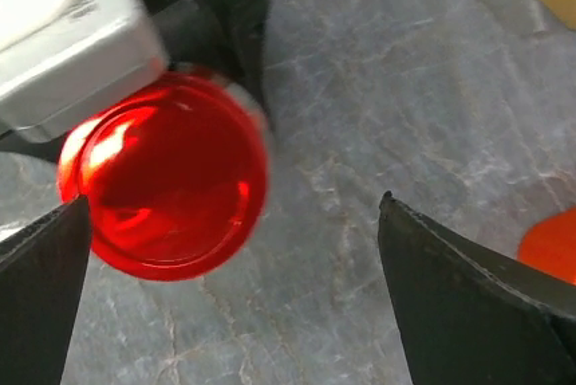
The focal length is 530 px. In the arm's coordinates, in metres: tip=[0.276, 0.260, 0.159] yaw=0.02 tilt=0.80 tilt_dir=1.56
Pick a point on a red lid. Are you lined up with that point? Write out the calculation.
Red lid: at (168, 167)
Going straight down, the gripper lands at: (234, 209)
Offset right in the picture ≈ -0.020 m
Offset up in the picture ≈ 0.013 m
Picture right, in the arm's axes = (cos(yaw), sin(yaw)) = (cos(0.02), sin(0.02)) = (1.000, 0.020)
Picture up, in the arm's axes = (-sin(yaw), cos(yaw)) = (-0.020, 1.000)
Move = offset right × picture right + offset up × picture up = -0.020 × (1.000, 0.020) + 0.013 × (-0.020, 1.000) = (-0.020, 0.013) m
Target = tip + move = (0.276, 0.260) + (-0.020, 0.013) = (0.256, 0.273) m
Length of the move = √((-0.020)² + 0.013²) = 0.024 m
Lined up (within 0.02 m)? 0.024 ≥ 0.02, so no
